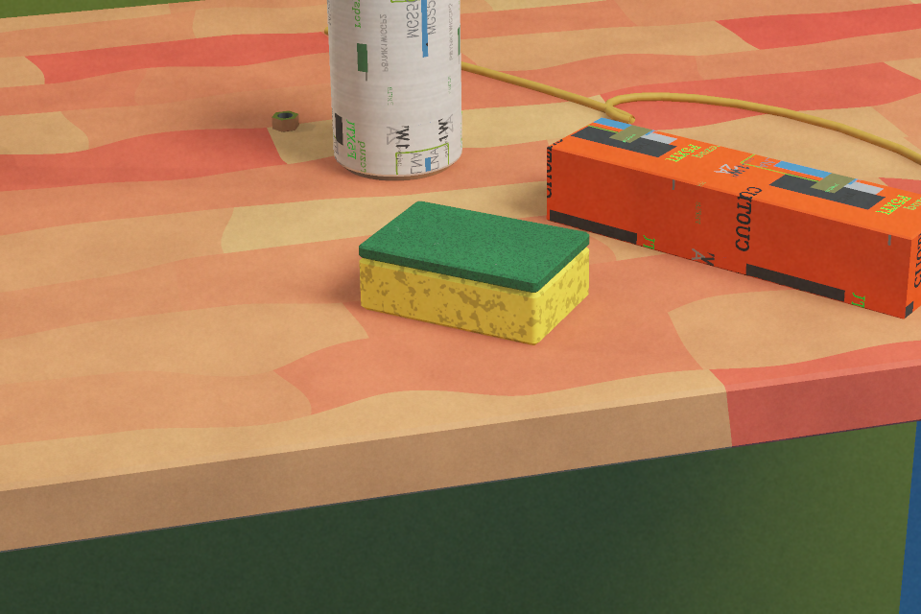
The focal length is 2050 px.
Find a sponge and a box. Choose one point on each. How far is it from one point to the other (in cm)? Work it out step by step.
Sponge: at (475, 271), depth ≈ 86.5 cm
Box: at (741, 213), depth ≈ 91.6 cm
Offset in the image plane ≈ 12.2 cm
Depth offset = 91.6 - 86.5 = 5.1 cm
Straight-line distance = √(offset in the image plane² + depth offset²) = √(12.2² + 5.1²) = 13.2 cm
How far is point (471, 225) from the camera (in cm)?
90.5
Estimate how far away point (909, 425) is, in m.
1.81
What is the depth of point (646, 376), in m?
0.84
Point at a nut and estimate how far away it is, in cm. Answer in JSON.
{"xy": [285, 121], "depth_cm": 109.5}
